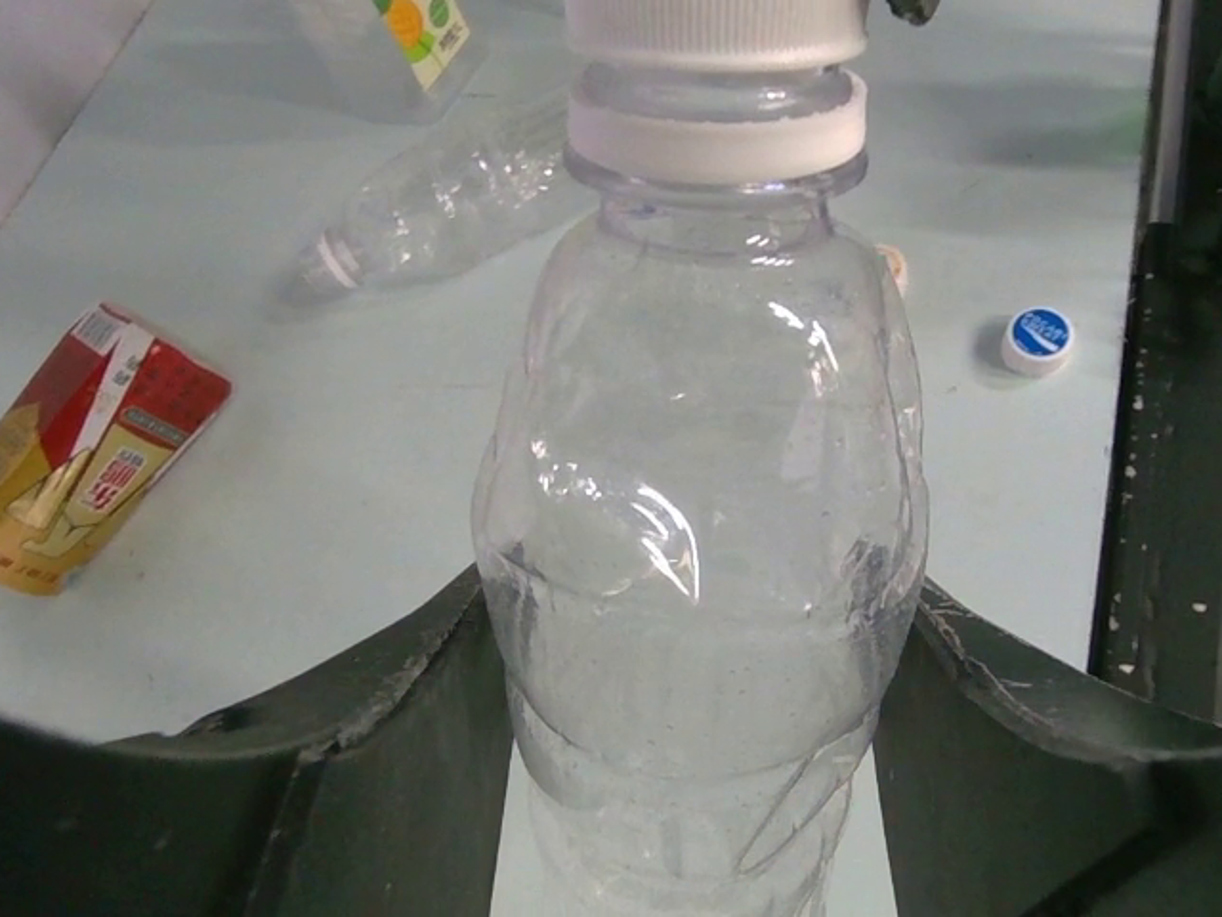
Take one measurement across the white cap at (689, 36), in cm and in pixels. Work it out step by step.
True span ≈ 2.8 cm
Edge pixels: (568, 36), (865, 36)
Apparent span = 865 − 568 = 297 px
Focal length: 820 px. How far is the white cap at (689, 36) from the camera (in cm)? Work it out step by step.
Depth = focal length × true span ÷ apparent span = 820 × 2.8 ÷ 297 = 7.7 cm
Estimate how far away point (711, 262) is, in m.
0.08
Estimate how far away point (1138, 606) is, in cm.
32.7
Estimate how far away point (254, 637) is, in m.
0.40
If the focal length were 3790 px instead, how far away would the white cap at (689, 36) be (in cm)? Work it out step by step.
Depth = focal length × true span ÷ apparent span = 3790 × 2.8 ÷ 297 = 35.7 cm
